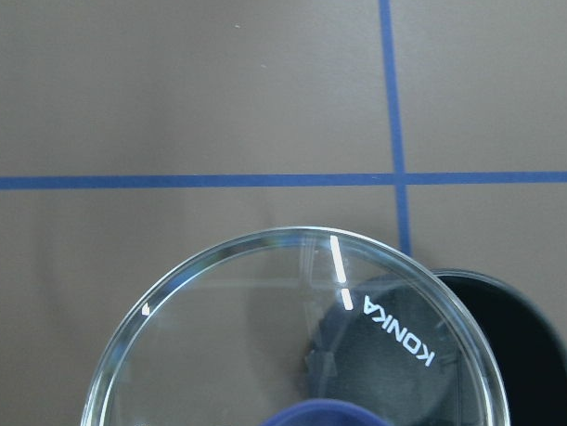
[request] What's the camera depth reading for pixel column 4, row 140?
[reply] 37.0 centimeters.
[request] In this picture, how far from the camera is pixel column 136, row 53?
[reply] 38.2 centimeters.
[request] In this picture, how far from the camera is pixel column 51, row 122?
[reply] 37.3 centimeters.
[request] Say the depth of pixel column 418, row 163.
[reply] 38.0 centimeters.
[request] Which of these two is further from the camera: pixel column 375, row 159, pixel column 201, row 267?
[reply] Pixel column 375, row 159.
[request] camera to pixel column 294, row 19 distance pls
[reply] 39.1 centimeters.
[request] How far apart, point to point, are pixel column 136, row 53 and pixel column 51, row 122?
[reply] 8.7 centimeters.
